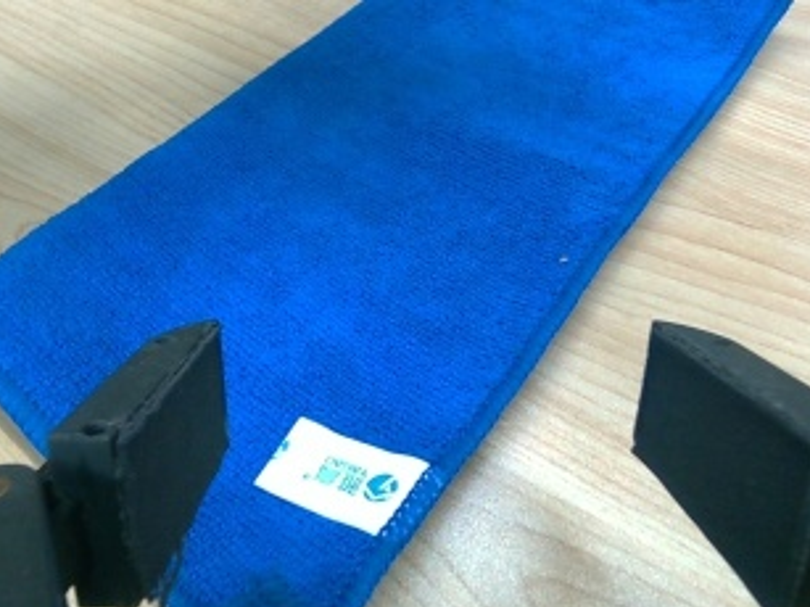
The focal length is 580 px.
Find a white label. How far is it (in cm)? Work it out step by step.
Pixel: (349, 481)
Edge pixels: (274, 453), (401, 498)
Span in the image = √((401 − 274)² + (498 − 453)²) = 135 px
Physical span ≈ 3.4 cm
Distance = focal length × physical span / span in the image = 580 × 3.4 / 135 = 14.6 cm
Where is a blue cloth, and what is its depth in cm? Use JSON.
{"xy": [381, 215], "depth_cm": 18.6}
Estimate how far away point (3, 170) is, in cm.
22.2
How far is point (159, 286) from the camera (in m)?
0.176
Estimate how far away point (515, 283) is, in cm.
16.7
